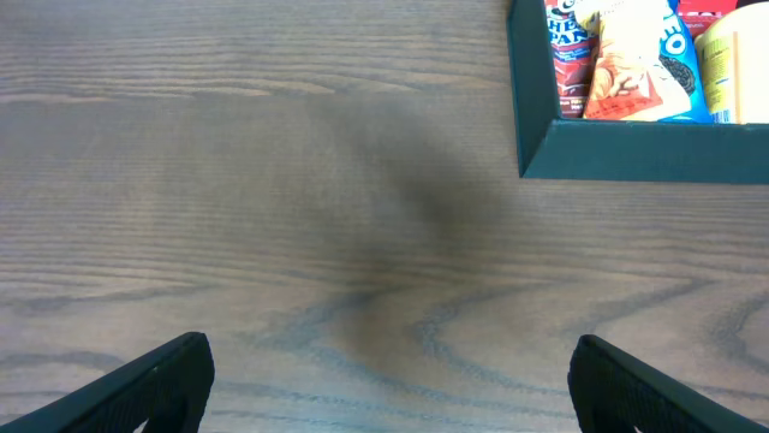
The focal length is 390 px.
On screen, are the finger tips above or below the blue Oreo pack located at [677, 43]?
Below
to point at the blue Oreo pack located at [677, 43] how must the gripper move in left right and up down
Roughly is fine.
20 cm to the right / 6 cm up
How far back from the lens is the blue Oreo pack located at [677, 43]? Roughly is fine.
About 27 cm
